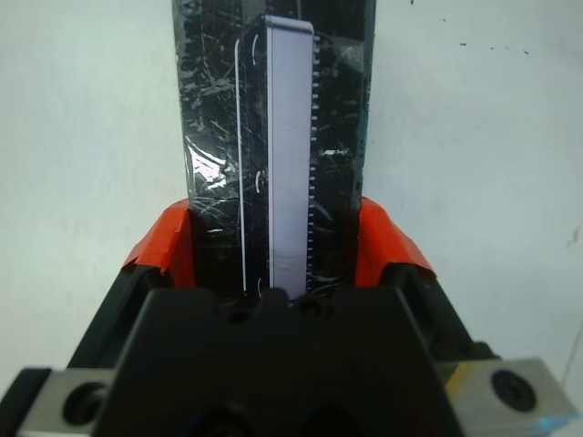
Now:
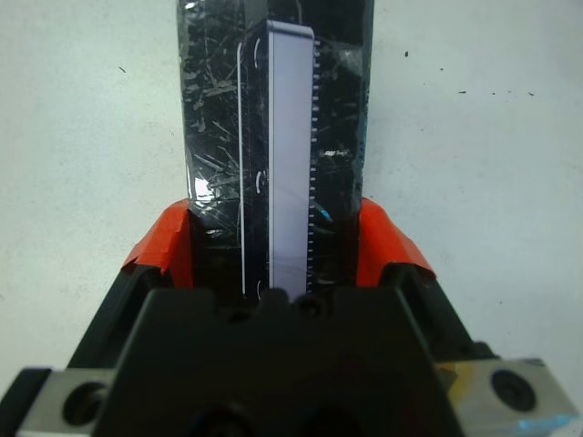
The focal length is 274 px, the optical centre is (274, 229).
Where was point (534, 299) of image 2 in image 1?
[522, 255]
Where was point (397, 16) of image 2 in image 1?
out of view
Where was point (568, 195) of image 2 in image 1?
[559, 157]
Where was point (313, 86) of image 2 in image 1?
moved
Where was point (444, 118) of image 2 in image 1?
[446, 75]
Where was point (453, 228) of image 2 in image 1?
[450, 184]
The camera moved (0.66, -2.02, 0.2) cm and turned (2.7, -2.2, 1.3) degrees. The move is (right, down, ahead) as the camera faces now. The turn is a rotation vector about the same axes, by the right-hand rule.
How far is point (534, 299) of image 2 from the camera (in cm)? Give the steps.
Same point in image 1: (522, 255)
Lens distortion: small
With the camera's turn undone = (522, 255) rotated by (-2.7, 2.2, -1.3) degrees = (544, 263)
Parallax in y = 263 - 299 = -36 px
Pixels from centre = 263 - 229 = 34 px
Depth = (focal length × move down - pixels from centre × move ahead) / parallax = (274 × (-2.02) - 34 × 0.2) / (-36) = (-553.48 - 6.8) / (-36) = -560.28 / (-36) = 15.6 cm
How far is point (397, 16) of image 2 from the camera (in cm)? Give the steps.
Same point in image 1: out of view, so can't triangulate
Estimated depth ≈ 14.8 cm
